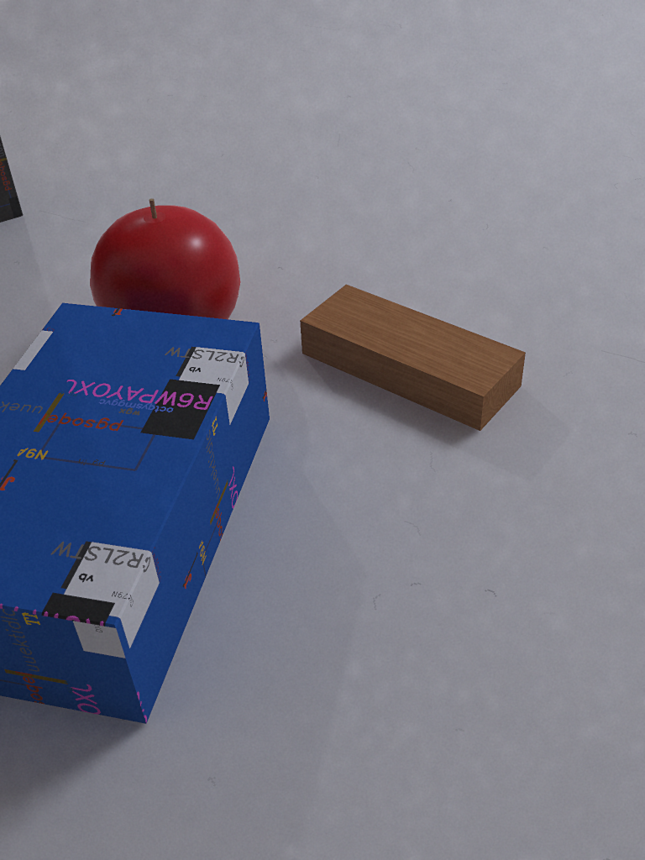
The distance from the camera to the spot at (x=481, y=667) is 361 mm.
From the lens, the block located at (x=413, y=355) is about 472 mm away.
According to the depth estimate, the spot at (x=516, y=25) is 875 mm from the camera.
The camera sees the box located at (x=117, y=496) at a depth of 352 mm.
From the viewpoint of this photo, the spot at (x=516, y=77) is 784 mm away.
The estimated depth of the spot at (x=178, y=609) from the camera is 368 mm.
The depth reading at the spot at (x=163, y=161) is 695 mm.
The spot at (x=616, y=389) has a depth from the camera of 480 mm.
